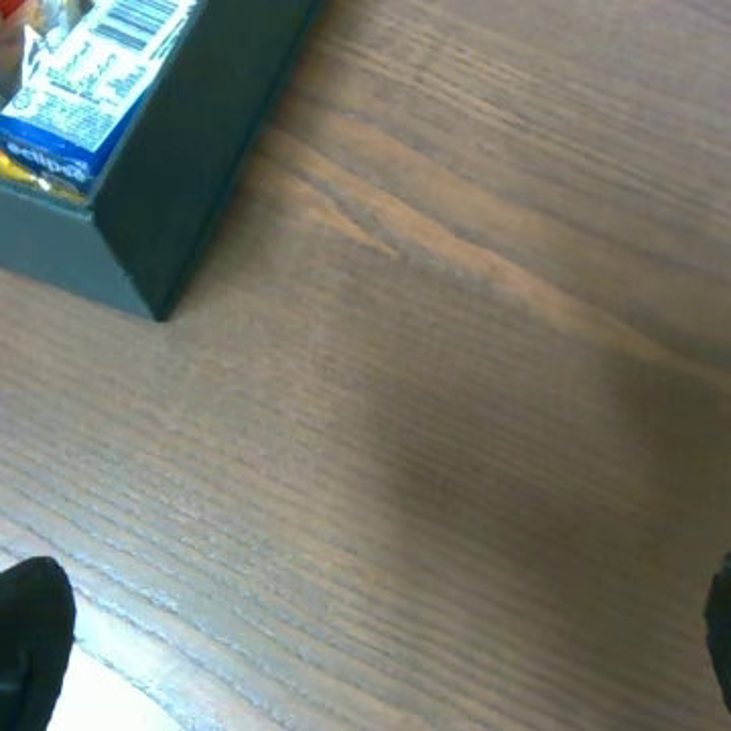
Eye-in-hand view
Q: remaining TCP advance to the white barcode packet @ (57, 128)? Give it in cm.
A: 12.8 cm
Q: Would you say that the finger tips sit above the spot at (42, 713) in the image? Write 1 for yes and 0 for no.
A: 1
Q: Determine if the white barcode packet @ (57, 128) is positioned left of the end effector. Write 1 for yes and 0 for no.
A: 1
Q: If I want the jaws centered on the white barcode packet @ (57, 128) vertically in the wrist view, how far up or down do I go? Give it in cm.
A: 5.4 cm up
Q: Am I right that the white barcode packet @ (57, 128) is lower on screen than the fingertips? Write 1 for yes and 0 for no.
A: 0
